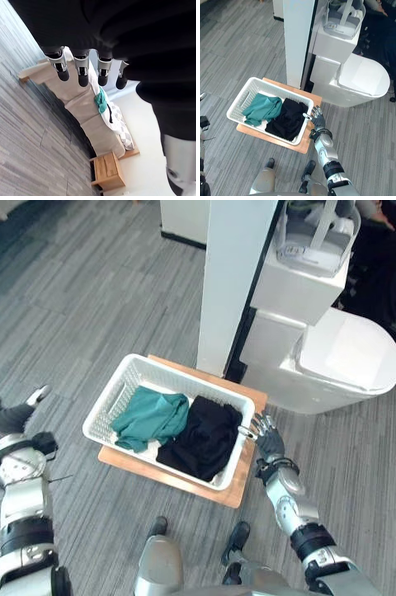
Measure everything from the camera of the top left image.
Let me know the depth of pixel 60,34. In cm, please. 7.8 centimetres, roughly.
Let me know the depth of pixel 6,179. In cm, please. 71.6 centimetres, roughly.
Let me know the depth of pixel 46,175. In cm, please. 100.6 centimetres, roughly.
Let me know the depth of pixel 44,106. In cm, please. 142.7 centimetres, roughly.
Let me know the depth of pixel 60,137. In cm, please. 145.0 centimetres, roughly.
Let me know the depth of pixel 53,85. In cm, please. 132.7 centimetres, roughly.
